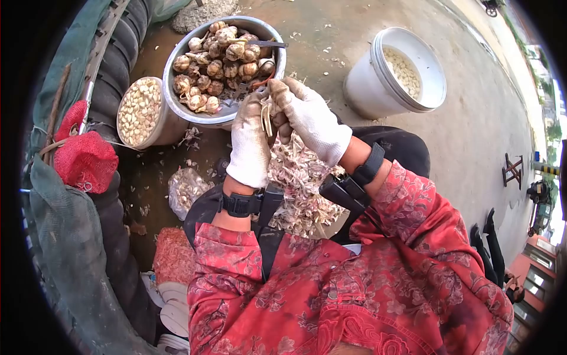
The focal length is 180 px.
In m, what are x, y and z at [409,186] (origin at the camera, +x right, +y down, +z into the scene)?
(0.156, 0.009, 0.219)

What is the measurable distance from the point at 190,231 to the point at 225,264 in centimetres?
10.8

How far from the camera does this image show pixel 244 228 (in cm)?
26.8

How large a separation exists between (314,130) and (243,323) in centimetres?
26.3

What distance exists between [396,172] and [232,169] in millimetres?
230

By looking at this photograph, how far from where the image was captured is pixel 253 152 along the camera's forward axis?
0.233 meters

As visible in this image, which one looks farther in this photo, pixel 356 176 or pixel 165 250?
pixel 165 250

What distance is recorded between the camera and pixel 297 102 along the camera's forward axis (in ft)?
0.709

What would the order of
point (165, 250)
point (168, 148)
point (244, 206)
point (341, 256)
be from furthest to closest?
1. point (168, 148)
2. point (165, 250)
3. point (341, 256)
4. point (244, 206)

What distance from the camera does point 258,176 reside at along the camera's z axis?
0.250 m

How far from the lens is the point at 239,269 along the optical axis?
259mm

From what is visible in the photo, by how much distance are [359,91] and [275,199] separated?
581mm

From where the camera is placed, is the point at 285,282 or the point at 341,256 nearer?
the point at 285,282

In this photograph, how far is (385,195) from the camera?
233mm

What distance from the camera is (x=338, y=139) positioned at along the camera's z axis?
0.713 ft

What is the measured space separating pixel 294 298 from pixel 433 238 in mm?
200

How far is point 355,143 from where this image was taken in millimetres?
226

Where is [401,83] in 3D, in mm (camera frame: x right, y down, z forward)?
(421, -393, 576)

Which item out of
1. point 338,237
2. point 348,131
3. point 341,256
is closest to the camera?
point 348,131

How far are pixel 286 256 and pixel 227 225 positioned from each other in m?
0.169

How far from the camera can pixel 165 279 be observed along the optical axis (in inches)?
19.69

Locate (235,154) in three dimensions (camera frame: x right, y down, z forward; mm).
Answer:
(-87, -36, 242)

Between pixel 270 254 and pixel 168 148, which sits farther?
pixel 168 148
